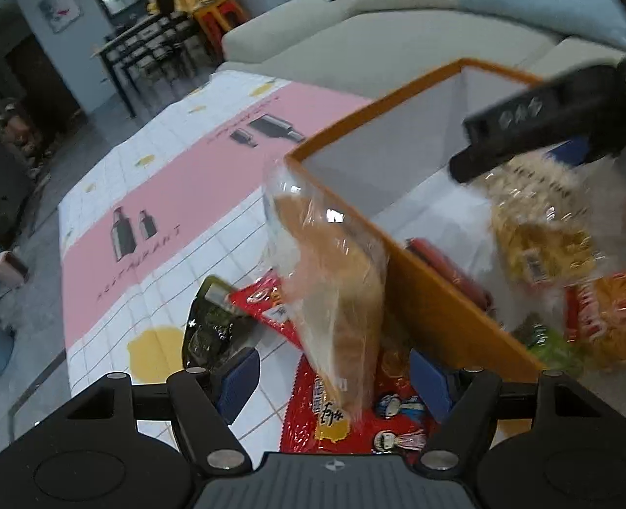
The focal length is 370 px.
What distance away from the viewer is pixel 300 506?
0.160 feet

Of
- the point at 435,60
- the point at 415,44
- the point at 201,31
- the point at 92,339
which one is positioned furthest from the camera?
the point at 201,31

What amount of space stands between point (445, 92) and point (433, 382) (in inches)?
11.94

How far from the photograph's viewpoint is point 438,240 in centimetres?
31.2

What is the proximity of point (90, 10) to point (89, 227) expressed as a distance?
15.117ft

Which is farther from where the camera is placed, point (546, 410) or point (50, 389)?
point (50, 389)

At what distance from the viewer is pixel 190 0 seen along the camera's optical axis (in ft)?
7.47

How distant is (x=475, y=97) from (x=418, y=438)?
0.31 meters

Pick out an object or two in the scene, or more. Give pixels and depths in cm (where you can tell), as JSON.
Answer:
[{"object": "clear bread bag", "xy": [332, 282]}, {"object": "red packet", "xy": [395, 408], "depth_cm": 20.4}]

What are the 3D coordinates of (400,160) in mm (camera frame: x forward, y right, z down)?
(334, 82, -90)

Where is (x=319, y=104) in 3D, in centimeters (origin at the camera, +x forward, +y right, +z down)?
(57.4, 0.8, -25.0)

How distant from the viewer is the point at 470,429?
0.07 meters

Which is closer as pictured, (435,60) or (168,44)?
(435,60)

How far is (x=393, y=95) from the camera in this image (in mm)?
292

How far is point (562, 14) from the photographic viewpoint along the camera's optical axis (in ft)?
1.49

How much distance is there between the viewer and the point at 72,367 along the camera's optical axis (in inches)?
15.30

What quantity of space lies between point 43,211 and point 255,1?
2.27m

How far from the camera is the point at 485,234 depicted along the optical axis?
29.8 cm
